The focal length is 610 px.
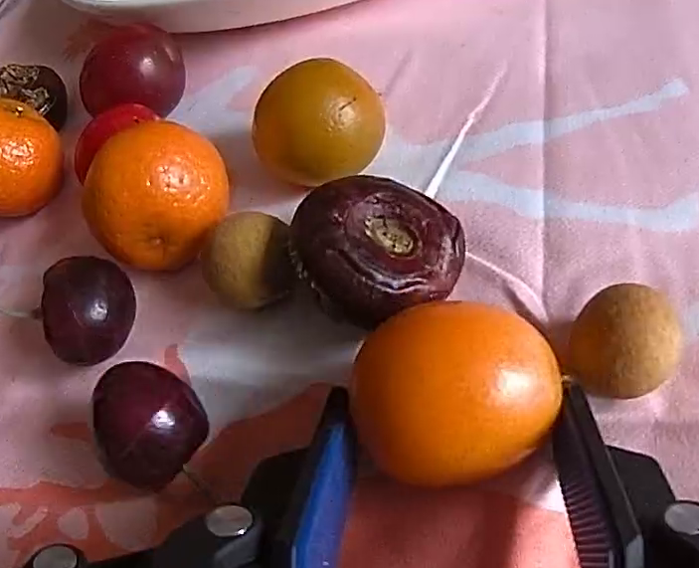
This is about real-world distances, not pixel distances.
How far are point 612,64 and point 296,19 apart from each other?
0.12 metres

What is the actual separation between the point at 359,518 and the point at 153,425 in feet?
0.15

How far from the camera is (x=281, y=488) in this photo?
9.6 cm

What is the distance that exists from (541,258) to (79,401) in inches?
5.05

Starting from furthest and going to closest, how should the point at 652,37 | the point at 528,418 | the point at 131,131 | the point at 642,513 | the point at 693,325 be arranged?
the point at 652,37 > the point at 131,131 > the point at 693,325 > the point at 528,418 > the point at 642,513

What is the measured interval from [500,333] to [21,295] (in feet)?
0.51

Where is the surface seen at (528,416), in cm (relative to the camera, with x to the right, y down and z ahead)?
(3.1, 2.4, 10.4)

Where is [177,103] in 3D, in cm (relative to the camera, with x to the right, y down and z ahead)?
(-6.3, -6.3, 20.8)

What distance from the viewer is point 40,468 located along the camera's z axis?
5.74 inches

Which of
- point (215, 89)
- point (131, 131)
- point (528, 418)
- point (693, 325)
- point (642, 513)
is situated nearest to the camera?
point (642, 513)

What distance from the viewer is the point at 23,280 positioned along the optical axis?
185mm

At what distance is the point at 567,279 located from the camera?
5.60 inches

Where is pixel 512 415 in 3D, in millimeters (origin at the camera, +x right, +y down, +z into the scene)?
(28, 23, 103)

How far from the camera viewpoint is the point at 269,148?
0.17 meters

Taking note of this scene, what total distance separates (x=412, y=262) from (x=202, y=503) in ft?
0.24

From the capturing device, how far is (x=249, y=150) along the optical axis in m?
0.19

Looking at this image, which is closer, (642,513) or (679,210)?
(642,513)

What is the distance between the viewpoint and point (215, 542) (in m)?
0.08

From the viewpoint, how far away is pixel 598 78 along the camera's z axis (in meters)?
0.18

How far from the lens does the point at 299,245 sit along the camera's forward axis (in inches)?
5.33

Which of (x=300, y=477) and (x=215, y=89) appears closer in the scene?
(x=300, y=477)

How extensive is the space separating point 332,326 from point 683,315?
0.08 meters

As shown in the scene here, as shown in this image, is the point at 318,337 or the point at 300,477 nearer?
the point at 300,477
